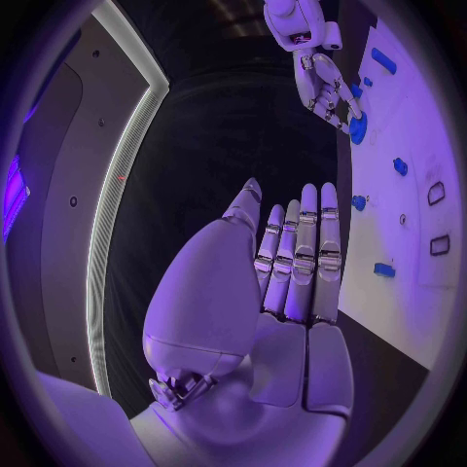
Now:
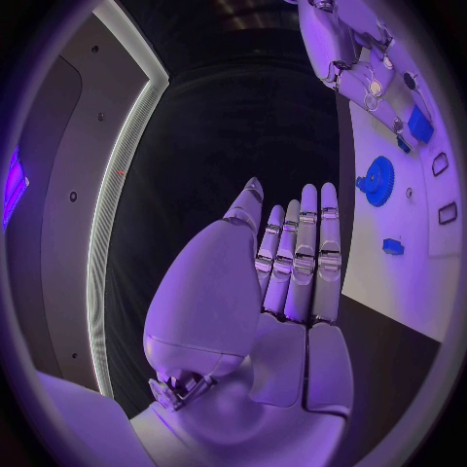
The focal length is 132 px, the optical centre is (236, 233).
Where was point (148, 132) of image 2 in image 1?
[148, 138]
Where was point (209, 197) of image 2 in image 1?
[208, 206]
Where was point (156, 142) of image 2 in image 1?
[155, 149]
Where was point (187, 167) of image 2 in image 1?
[186, 175]
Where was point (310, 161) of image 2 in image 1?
[308, 171]
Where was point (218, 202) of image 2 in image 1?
[216, 211]
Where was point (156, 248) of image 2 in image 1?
[155, 255]
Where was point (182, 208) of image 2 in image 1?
[181, 216]
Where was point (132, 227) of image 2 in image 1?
[132, 233]
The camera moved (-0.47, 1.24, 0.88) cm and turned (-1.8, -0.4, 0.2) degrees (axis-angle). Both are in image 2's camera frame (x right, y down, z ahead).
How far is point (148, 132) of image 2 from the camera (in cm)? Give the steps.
In image 1: (148, 138)
Lens distortion: too large to triangulate
Depth ≈ 98.4 cm
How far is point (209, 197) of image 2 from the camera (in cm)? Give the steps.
In image 1: (208, 206)
Lens distortion: too large to triangulate
Depth ≈ 63.3 cm
